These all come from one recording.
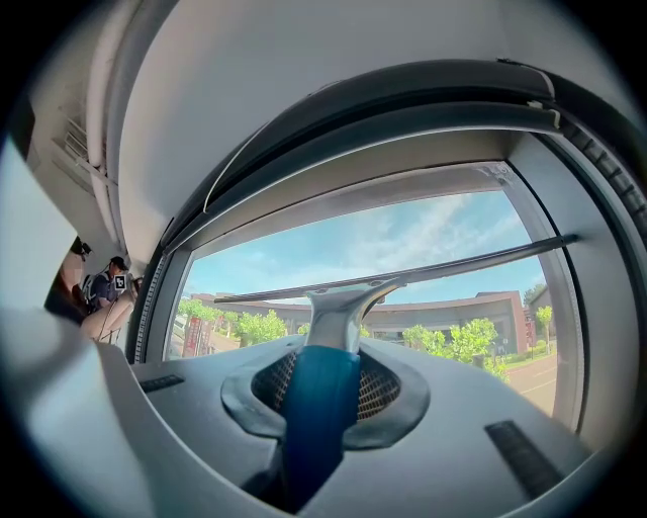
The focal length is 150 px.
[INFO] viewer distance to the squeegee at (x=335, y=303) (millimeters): 99
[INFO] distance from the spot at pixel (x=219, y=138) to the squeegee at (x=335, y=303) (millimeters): 306
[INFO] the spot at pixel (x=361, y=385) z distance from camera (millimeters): 74
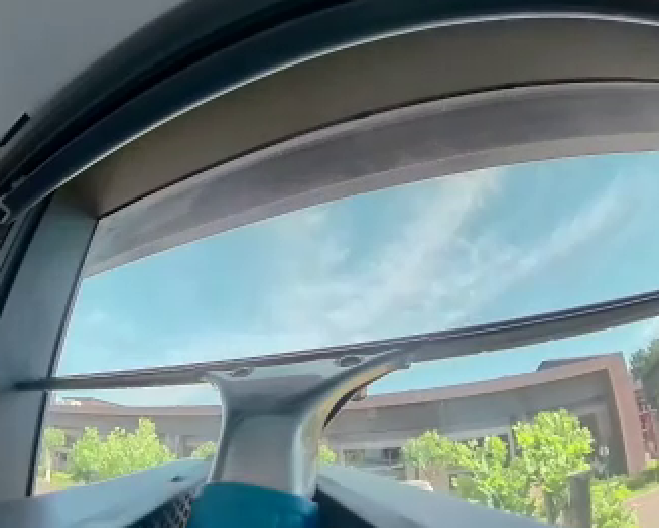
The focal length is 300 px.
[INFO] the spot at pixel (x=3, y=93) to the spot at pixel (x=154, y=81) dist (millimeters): 233
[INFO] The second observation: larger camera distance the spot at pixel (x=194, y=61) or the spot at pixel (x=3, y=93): spot at pixel (x=3, y=93)
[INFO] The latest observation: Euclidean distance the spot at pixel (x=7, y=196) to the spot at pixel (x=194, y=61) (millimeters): 172
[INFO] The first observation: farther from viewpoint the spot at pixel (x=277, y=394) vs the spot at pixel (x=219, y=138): spot at pixel (x=219, y=138)
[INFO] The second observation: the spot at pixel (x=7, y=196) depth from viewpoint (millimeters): 142
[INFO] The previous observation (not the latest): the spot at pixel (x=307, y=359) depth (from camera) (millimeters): 72
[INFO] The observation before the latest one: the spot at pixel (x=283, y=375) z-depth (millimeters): 70
